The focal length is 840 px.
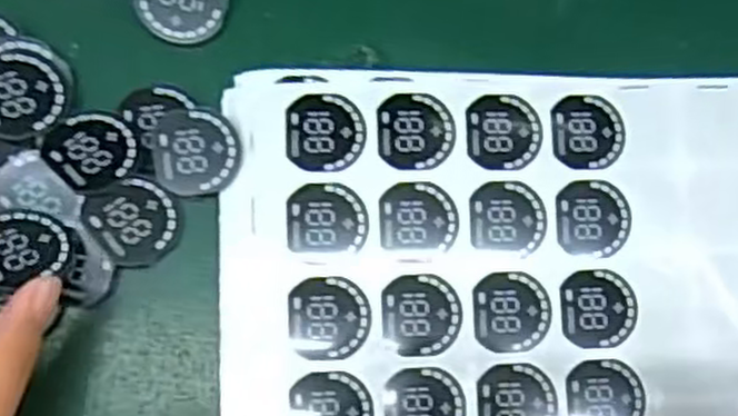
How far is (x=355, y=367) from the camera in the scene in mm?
300

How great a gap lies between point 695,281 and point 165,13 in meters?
0.222

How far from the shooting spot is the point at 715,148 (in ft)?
1.037

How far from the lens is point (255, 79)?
1.083 feet

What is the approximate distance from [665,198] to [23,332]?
225mm

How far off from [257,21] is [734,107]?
0.188 meters

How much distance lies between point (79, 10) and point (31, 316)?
0.120 metres

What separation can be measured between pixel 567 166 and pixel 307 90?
0.101 metres

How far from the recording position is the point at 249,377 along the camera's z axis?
299mm

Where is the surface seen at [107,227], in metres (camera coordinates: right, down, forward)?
(-0.089, 0.008, 0.311)

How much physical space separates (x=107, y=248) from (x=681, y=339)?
21.1 cm

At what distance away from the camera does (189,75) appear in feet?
1.083

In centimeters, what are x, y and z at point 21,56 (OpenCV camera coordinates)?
(-11.9, -5.2, 32.6)

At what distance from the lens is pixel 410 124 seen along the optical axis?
1.043 ft

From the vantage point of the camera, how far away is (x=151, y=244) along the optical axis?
315mm

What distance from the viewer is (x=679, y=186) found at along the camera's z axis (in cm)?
31.4

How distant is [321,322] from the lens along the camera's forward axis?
30.4 centimetres

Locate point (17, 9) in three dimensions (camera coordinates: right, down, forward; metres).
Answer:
(-0.123, -0.070, 0.334)
